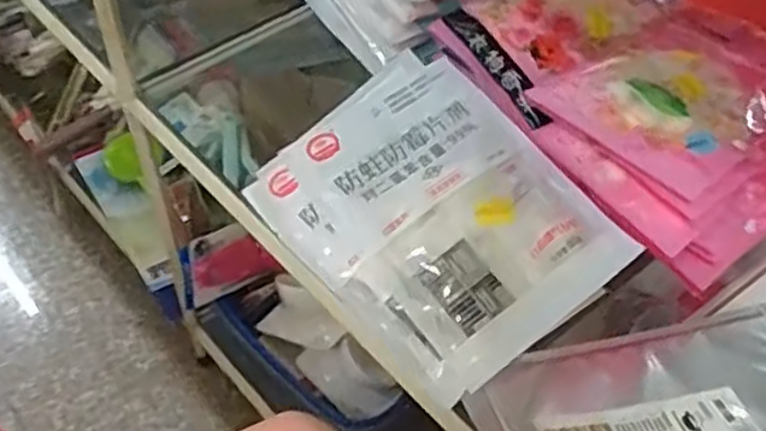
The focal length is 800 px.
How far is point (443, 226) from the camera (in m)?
0.475
